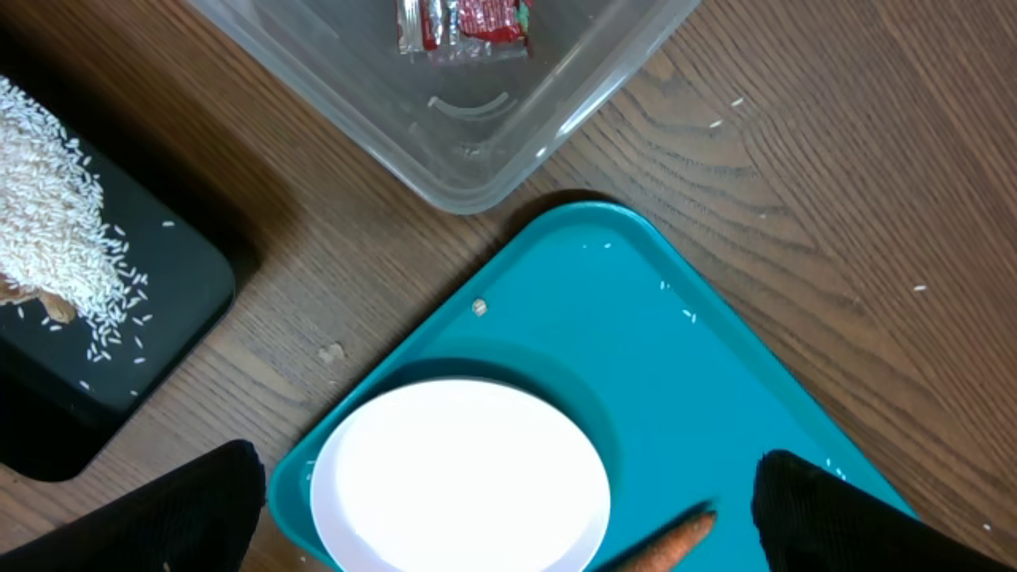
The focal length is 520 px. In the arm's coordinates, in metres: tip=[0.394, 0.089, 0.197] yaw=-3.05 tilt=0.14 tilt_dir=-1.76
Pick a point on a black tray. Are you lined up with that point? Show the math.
Black tray: at (61, 415)
Spot straight below the gripper: (493, 233)
Gap right in the picture: about -0.262 m
Gap up in the picture: about -0.112 m
Picture right, in the arm's axes = (cos(yaw), sin(yaw)) = (cos(-3.05), sin(-3.05)) = (-0.996, -0.091)
Picture up, in the arm's axes = (-sin(yaw), cos(yaw)) = (0.091, -0.996)
Move = gap right * picture right + gap up * picture up = -0.262 * (-0.996, -0.091) + (-0.112) * (0.091, -0.996) = (0.251, 0.135) m
New position = tip + move = (0.394, 0.089) + (0.251, 0.135) = (0.645, 0.224) m
Distance to move = sqrt(0.251^2 + 0.135^2) = 0.285 m
Lined up (within 0.02 m)? 0.285 >= 0.02, so no
